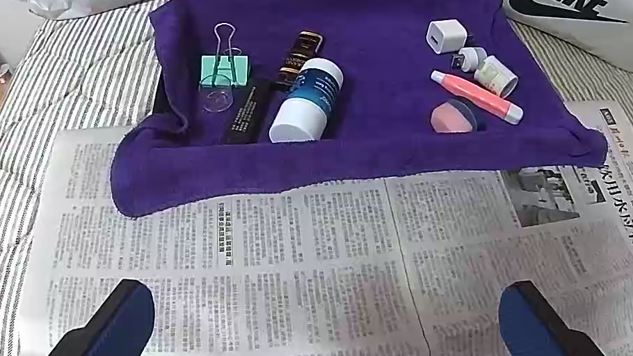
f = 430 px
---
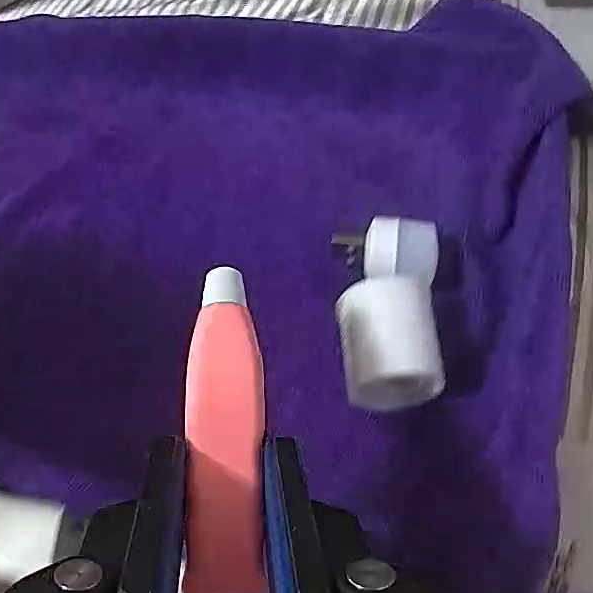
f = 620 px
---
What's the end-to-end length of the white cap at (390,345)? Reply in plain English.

Physically, the white cap at (390,345) is about 1.5 inches in length.

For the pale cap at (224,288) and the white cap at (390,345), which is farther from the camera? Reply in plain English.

Checking the pale cap at (224,288) against the white cap at (390,345), the farther from the camera turns out to be the white cap.

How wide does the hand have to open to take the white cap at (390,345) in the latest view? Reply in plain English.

Measured across, the white cap at (390,345) in the latest view comes to 1.1 inches.

